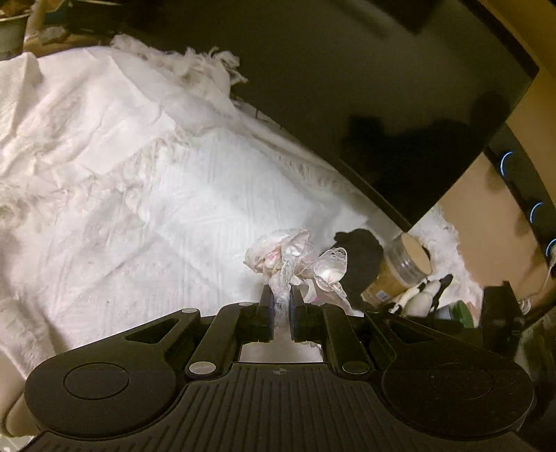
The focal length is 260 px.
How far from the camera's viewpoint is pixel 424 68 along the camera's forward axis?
0.894ft

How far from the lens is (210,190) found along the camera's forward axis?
11.19 inches

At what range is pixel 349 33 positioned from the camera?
0.284m

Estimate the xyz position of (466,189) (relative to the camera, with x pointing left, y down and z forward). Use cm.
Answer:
(-40.0, -8.3, 43.9)

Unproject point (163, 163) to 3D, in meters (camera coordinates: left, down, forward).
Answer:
(0.133, -0.076, 0.274)

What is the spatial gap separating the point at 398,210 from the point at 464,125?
6.99 inches

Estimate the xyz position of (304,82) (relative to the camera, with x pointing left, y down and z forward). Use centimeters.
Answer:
(-4.0, -22.2, 35.0)

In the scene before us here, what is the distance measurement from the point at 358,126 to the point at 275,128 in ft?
0.463

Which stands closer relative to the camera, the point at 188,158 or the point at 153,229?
the point at 153,229

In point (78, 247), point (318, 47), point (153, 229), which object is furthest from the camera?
point (318, 47)

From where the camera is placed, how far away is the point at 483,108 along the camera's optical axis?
0.870ft

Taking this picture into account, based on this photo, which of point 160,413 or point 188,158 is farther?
point 188,158

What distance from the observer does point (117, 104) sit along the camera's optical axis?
0.891 ft

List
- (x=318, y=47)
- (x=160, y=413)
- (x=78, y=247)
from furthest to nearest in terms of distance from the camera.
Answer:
1. (x=318, y=47)
2. (x=78, y=247)
3. (x=160, y=413)

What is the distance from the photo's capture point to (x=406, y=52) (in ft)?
0.886

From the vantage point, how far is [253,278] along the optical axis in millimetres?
265

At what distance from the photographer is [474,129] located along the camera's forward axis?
28.6 cm

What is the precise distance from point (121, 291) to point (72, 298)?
0.045m

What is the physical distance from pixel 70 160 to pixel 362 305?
41.5 centimetres

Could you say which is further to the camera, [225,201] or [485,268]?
[485,268]

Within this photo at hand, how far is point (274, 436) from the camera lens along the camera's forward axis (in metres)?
0.040

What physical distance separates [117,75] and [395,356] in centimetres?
45.3

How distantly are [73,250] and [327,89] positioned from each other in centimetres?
37.8
